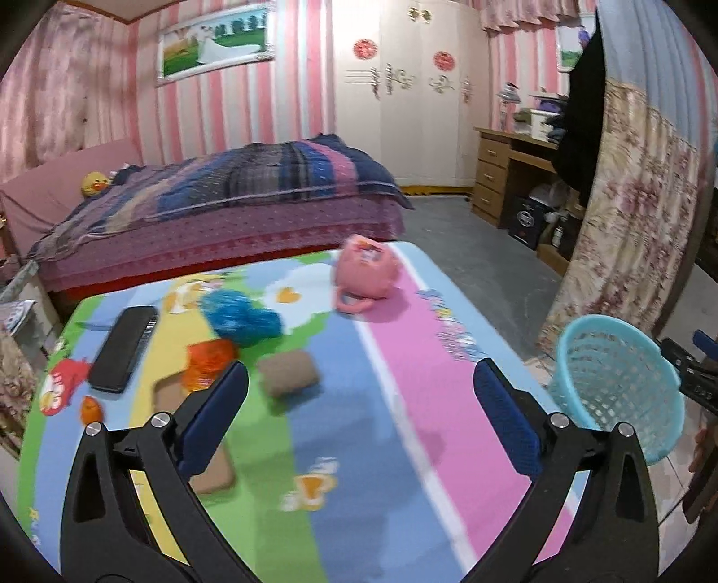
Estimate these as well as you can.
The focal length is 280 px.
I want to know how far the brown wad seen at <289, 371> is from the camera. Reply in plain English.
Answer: Maybe 25.2 cm.
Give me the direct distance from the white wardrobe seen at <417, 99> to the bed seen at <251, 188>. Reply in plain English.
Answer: I get 192.6 cm.
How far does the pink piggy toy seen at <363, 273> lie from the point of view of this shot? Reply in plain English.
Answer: Depth: 34.4 cm.
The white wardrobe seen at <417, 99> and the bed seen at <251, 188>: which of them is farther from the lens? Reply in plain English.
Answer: It would be the white wardrobe.
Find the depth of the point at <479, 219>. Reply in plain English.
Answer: Maybe 205.8 cm.
